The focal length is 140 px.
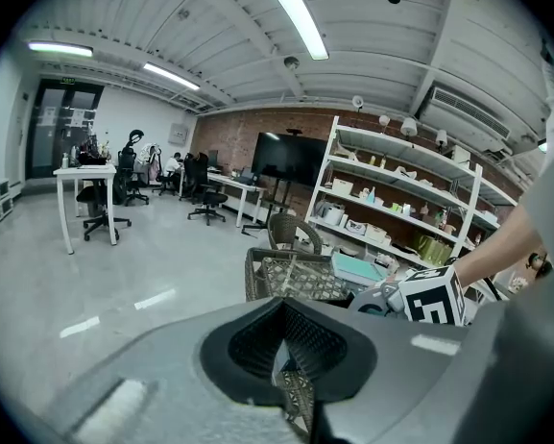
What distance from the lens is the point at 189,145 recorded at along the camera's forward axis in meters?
4.079

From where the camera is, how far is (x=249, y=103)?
292.5 cm

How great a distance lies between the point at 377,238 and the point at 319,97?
2.555 m

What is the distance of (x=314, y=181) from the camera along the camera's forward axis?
2.060 metres

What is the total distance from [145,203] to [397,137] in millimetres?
4684

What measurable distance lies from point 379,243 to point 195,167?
114.64 inches

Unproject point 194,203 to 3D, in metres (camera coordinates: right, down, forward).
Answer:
(-1.962, -0.457, 3.178)

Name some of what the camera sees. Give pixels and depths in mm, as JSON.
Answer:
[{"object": "table", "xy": [292, 272], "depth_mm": 484}]

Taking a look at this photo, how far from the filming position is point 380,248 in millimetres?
1641

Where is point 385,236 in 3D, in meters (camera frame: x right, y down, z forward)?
(1.350, 0.176, 1.549)

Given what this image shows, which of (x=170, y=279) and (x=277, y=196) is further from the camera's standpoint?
(x=277, y=196)

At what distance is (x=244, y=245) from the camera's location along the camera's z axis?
1976 mm

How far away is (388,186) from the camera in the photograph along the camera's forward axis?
186.5cm

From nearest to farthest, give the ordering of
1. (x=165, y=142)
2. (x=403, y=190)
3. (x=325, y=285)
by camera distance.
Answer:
(x=325, y=285)
(x=403, y=190)
(x=165, y=142)

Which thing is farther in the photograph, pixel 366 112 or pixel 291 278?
pixel 366 112

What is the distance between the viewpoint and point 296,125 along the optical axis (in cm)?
247.8

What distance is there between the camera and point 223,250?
5.593 feet

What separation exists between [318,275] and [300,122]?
2.861 meters
